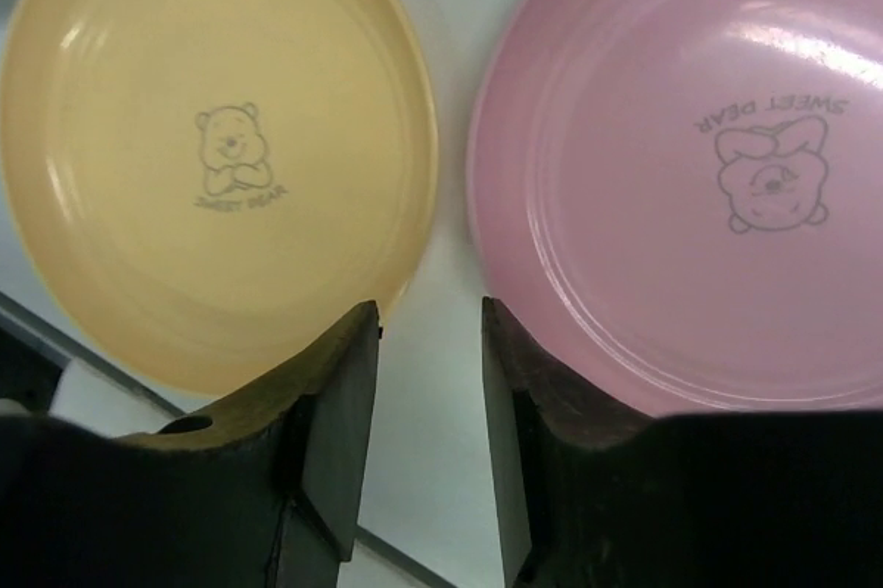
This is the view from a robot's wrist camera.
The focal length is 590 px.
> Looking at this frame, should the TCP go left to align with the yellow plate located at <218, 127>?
yep
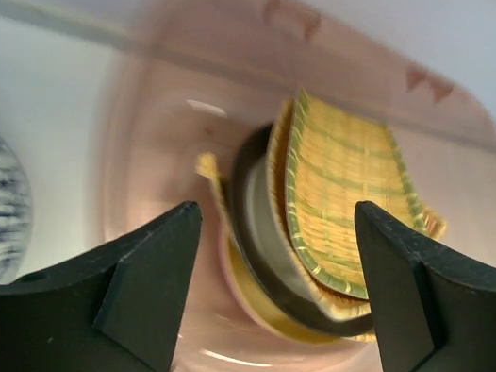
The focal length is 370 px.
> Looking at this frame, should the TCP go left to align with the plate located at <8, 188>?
yep
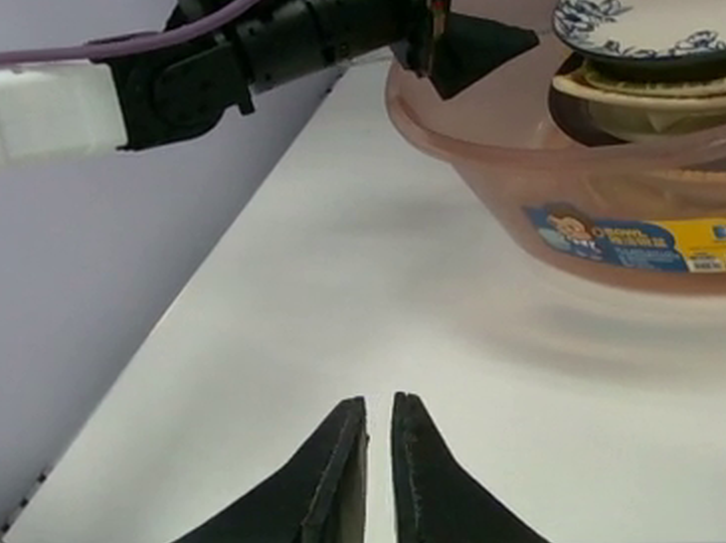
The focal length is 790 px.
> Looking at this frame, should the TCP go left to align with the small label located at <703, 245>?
nope
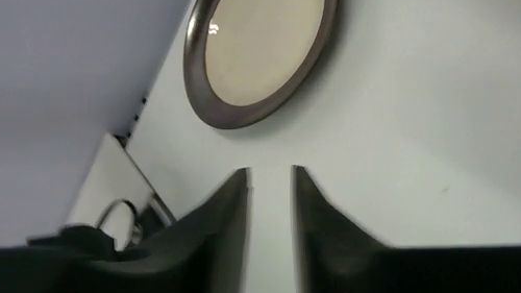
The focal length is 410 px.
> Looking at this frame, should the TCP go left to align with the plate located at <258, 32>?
yep
